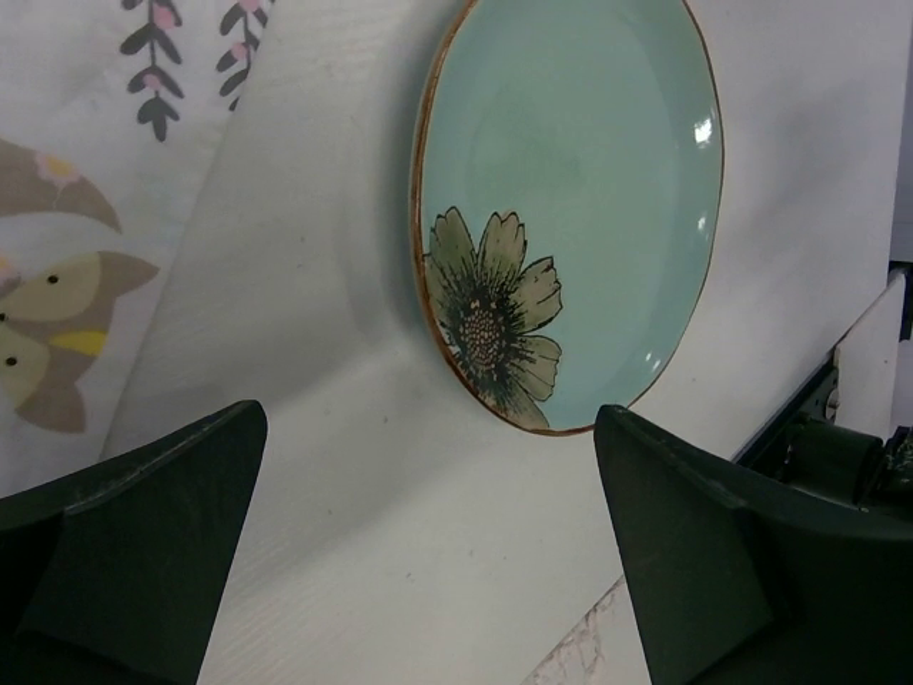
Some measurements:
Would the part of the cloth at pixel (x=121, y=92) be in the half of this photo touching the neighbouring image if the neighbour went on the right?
no
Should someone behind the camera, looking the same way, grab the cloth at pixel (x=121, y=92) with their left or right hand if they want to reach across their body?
right
